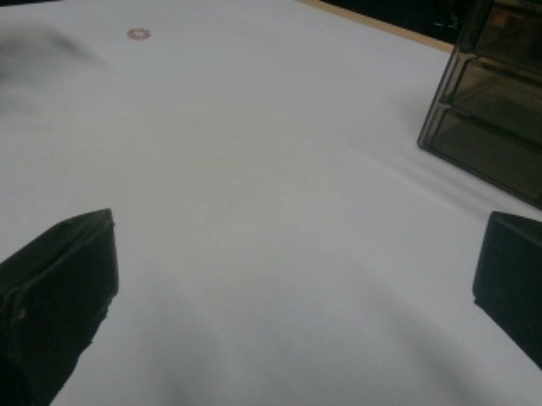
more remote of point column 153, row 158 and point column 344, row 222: point column 153, row 158
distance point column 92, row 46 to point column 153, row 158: 8.7 inches
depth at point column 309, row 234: 7.9 inches
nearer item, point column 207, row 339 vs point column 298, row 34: point column 207, row 339
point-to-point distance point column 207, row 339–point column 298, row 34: 15.1 inches
